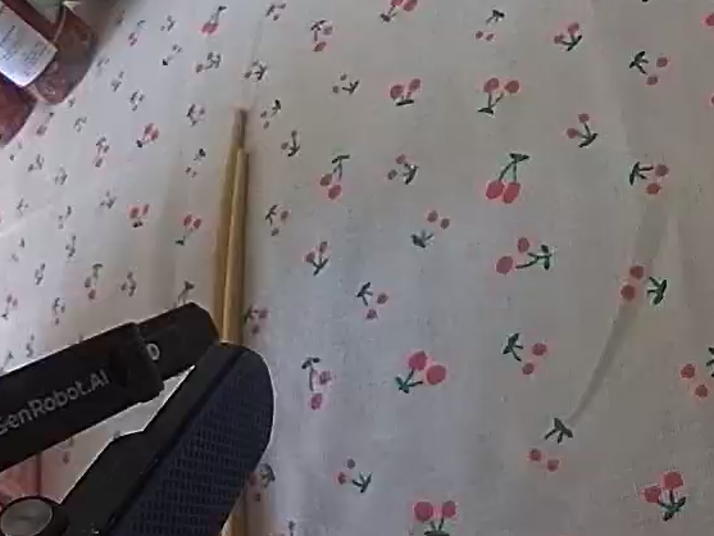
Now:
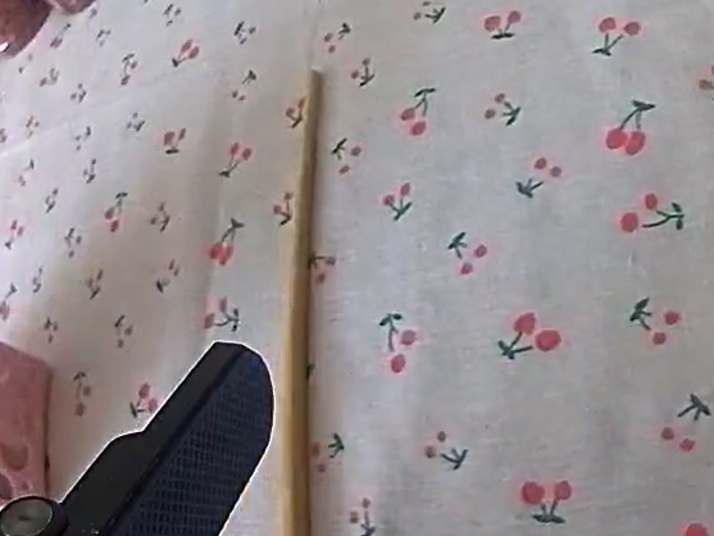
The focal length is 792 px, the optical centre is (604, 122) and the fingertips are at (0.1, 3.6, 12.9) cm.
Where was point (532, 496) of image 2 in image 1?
[423, 515]
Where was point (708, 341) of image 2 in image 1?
[570, 370]
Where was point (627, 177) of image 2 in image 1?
[504, 224]
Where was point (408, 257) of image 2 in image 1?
[324, 306]
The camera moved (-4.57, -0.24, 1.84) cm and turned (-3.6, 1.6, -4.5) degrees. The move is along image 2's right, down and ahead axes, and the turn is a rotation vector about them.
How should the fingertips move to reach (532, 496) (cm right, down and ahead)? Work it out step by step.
Match in image 1: (423, 515)
Lens distortion: too large to triangulate
Estimated depth ≈ 18.4 cm
Right of the camera ≈ -1.8 cm
Down from the camera ≈ 9.5 cm
From the fingertips = (right, down, depth) - fingertips = (-1.8, 9.5, 18.4) - (0.1, 3.6, 12.9) = (-1.9, 5.9, 5.5) cm
Between the fingers? no
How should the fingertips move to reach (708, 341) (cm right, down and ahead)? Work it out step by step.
Match in image 1: (570, 370)
Lens distortion: small
Corrected for the turn = (570, 370) rotated by (3.6, -1.6, 4.5) degrees = (531, 313)
Disparity in x = 531 - 708 = -177 px
Pixels from centre = 531 - 604 = -73 px
Depth = (focal length * move right - pixels from centre * move ahead) / disparity = (792 * (-4.57) - (-73) * 1.84) / (-177) = (-3619.44 - (-134.32)) / (-177) = -3485.12 / (-177) = 19.7 cm
Right of the camera ≈ 2.7 cm
Down from the camera ≈ 5.6 cm
From the fingertips = (right, down, depth) - fingertips = (2.7, 5.6, 19.7) - (0.1, 3.6, 12.9) = (2.6, 2.0, 6.8) cm
Between the fingers? no
